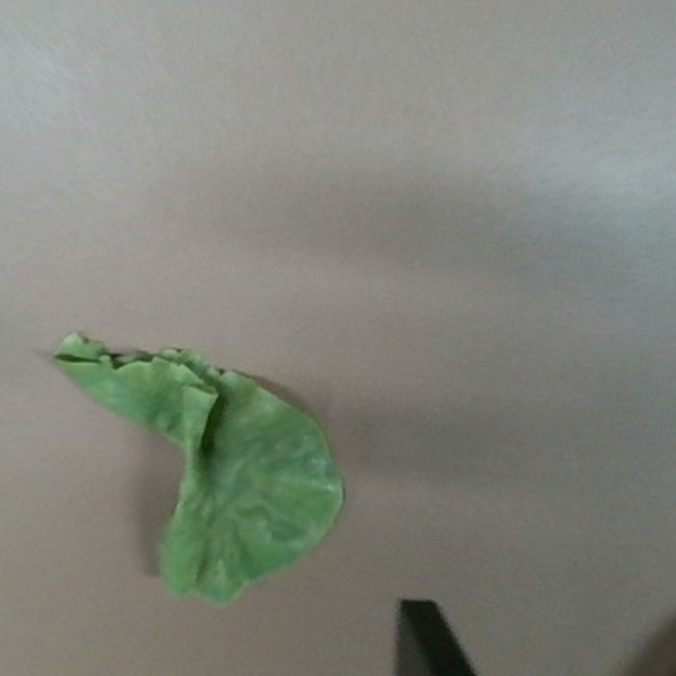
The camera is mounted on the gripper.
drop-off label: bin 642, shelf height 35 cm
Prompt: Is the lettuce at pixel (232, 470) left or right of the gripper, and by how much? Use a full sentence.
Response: The side-to-side move that centers the gripper on the lettuce at pixel (232, 470) is 13 millimeters to the right.

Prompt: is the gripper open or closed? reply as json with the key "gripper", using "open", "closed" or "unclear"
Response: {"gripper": "open"}

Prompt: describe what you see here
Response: a crumpled green leaf, which looks like lettuce, is lying on a plain greyish-brown surface with a soft sheen. a dark, blurry piece pokes in at the bottom edge, and there's another dark bit in the bottom right corner. nothing else is on the surface.

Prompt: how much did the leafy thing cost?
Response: i can't tell its price from a photo.

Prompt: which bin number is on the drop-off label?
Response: the label says bin 642.

